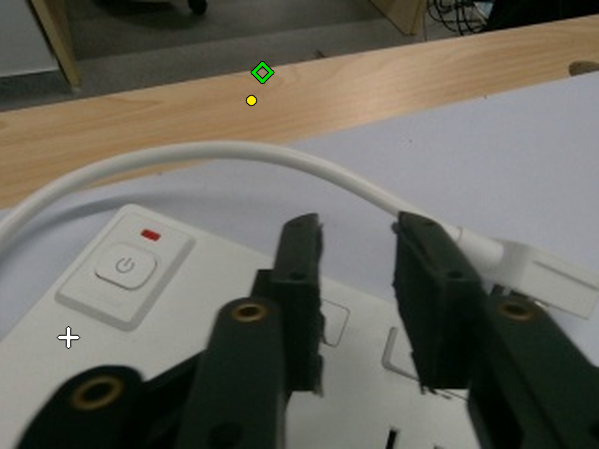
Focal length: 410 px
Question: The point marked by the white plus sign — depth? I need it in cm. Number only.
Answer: 12.4

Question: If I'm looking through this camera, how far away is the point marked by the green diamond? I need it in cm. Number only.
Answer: 28.9

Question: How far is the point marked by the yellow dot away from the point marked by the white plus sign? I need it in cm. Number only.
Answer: 19.0

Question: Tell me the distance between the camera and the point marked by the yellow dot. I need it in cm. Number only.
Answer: 27.0

